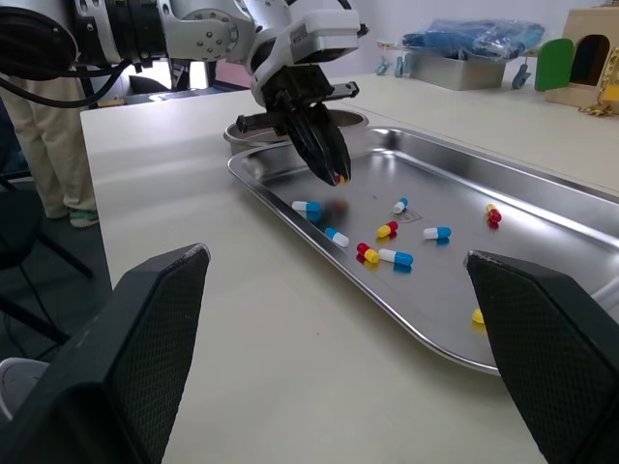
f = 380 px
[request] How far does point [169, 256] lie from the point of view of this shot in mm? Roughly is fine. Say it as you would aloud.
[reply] Eighty-eight millimetres.
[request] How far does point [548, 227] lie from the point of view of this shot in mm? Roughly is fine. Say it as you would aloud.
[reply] Two hundred seventy-eight millimetres.
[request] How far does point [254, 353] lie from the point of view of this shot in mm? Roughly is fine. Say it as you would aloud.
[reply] One hundred eighty-eight millimetres.
